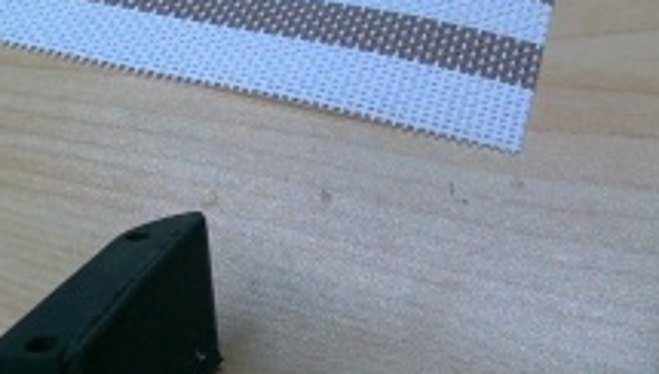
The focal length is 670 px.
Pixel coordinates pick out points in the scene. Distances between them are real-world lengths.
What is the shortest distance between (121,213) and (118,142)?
15 millimetres

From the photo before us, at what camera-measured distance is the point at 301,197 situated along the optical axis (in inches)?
4.60

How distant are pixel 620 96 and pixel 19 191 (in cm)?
11.0

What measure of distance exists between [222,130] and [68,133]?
0.093 feet

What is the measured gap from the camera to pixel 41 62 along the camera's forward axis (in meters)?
0.139

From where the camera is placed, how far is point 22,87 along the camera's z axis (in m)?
0.137

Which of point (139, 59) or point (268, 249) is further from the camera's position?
point (139, 59)

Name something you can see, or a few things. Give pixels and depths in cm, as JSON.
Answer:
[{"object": "placemat", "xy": [412, 22], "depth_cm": 13.4}]

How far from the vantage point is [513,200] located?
4.39 inches

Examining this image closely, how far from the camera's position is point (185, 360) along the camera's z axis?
0.268ft

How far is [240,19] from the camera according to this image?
0.456 ft

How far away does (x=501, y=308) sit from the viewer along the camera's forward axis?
0.102 meters

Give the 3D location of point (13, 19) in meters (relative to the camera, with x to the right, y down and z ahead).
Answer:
(-0.064, -0.034, 0.146)

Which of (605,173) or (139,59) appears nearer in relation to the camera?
(605,173)

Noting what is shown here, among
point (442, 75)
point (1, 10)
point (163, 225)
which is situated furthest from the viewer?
point (1, 10)

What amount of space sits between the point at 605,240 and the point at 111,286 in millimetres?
76

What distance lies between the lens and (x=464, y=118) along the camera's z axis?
0.121 m

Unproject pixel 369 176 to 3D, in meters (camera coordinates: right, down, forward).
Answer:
(0.007, -0.002, 0.117)
